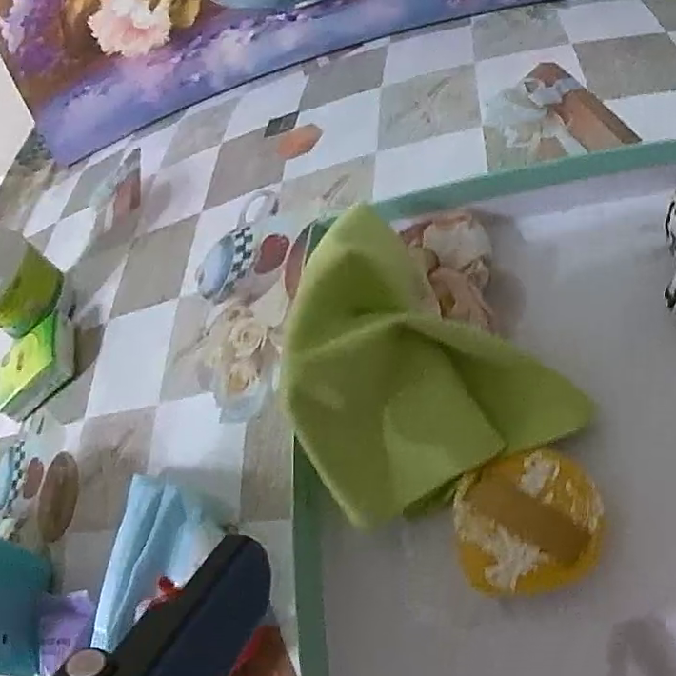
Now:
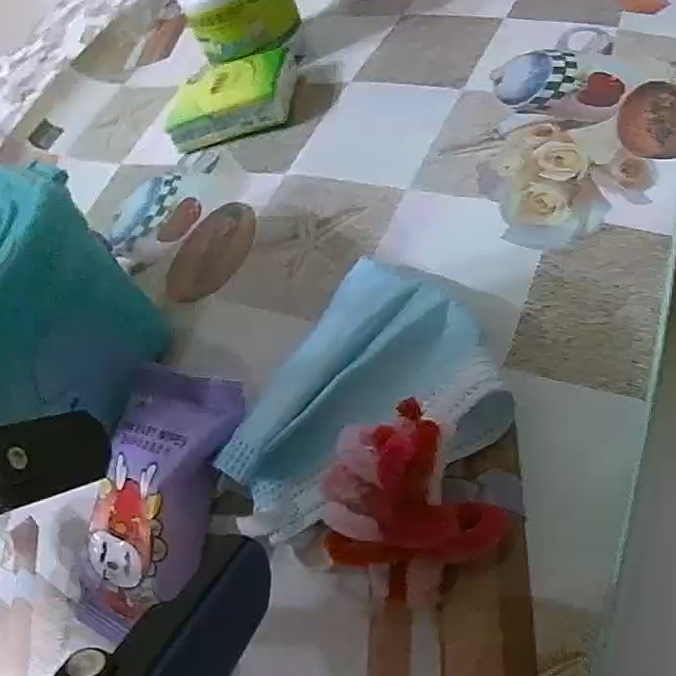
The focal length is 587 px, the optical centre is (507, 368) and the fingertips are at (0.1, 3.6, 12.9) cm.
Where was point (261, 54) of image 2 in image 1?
[41, 324]
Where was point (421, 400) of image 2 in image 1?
[172, 574]
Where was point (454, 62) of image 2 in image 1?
[171, 273]
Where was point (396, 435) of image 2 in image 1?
[154, 606]
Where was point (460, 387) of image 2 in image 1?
[196, 556]
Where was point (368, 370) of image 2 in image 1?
[150, 561]
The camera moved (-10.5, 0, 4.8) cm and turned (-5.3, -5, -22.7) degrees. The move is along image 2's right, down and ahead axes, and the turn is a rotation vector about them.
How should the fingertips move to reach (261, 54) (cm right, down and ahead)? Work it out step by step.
Same point in image 1: (41, 324)
Lens distortion: too large to triangulate
Depth ≈ 25.2 cm
Right of the camera ≈ -12.7 cm
Down from the camera ≈ -16.2 cm
From the fingertips = (right, down, depth) − fingertips = (-12.7, -16.2, 25.2) − (0.1, 3.6, 12.9) = (-12.8, -19.8, 12.3) cm
If I closed now, would that point be between the fingertips? no
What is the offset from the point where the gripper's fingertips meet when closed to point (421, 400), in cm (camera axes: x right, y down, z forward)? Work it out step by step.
Same point in image 1: (172, 574)
Lens distortion: too large to triangulate
Depth ≈ 16.7 cm
Right of the camera = (x − centre x) × depth ÷ focal length = (421 − 507) × 16.7 ÷ 587 = -2.4 cm
Down from the camera = (y − centre y) × depth ÷ focal length = (400 − 368) × 16.7 ÷ 587 = 0.9 cm
From the fingertips = (right, down, depth) − fingertips = (-2.4, 0.9, 16.7) − (0.1, 3.6, 12.9) = (-2.5, -2.7, 3.8) cm
If I closed now, would that point be between the fingertips? no
